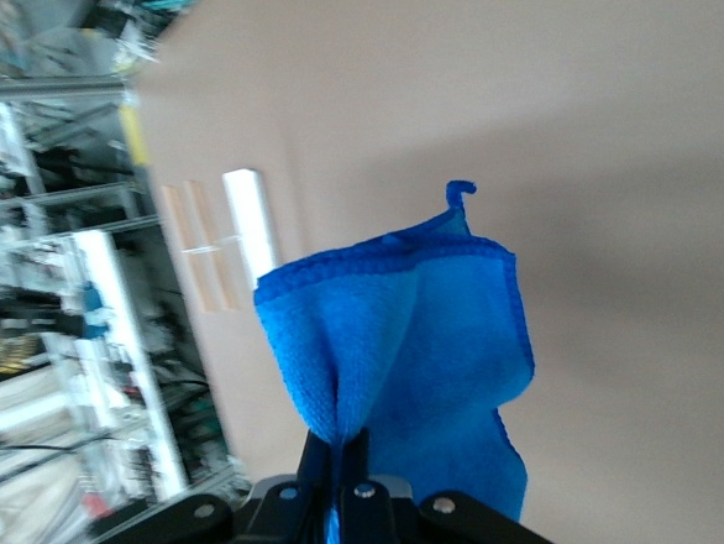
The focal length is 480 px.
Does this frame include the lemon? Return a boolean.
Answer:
False
